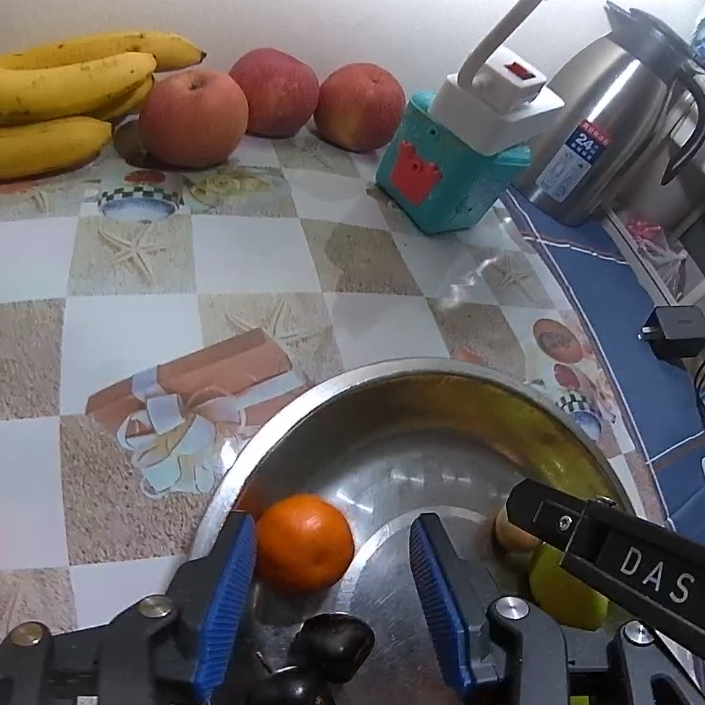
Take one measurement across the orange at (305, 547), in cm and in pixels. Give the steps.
Real size ~ 3.4 cm
Opposite edges: (305, 494), (305, 592)
Size in pixels = 592 - 494 = 98 px
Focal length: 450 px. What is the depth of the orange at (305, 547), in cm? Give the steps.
Depth = focal length * real size / size in pixels = 450 * 3.4 / 98 = 15.6 cm
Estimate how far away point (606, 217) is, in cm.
50.8
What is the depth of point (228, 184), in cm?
25.6
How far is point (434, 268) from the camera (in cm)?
28.0
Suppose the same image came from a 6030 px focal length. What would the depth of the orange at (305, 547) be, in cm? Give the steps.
Depth = focal length * real size / size in pixels = 6030 * 3.4 / 98 = 209.2 cm
